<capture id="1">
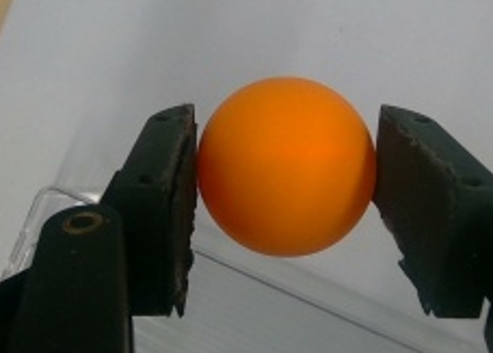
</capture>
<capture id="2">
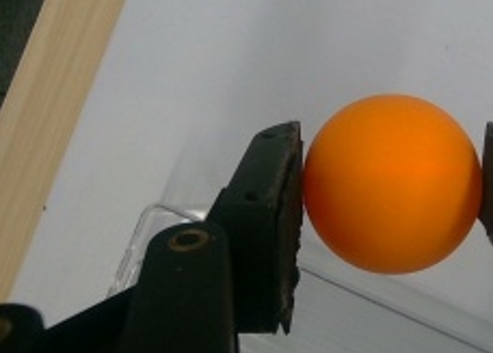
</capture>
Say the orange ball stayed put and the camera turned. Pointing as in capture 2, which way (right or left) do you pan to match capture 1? Right.
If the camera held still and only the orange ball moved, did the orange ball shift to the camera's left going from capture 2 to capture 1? Yes.
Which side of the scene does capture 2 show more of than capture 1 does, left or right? Left.
